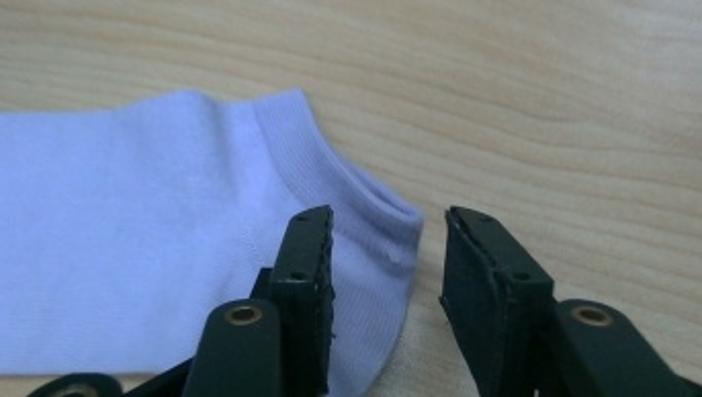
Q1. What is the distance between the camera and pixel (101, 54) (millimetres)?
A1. 161mm

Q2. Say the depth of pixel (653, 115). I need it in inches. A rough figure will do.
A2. 6in

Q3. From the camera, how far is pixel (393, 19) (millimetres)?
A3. 167mm

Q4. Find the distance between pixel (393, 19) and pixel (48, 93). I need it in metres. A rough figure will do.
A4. 0.12m

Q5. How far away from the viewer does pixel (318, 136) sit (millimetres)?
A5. 118mm

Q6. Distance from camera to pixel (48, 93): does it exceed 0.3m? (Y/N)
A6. N

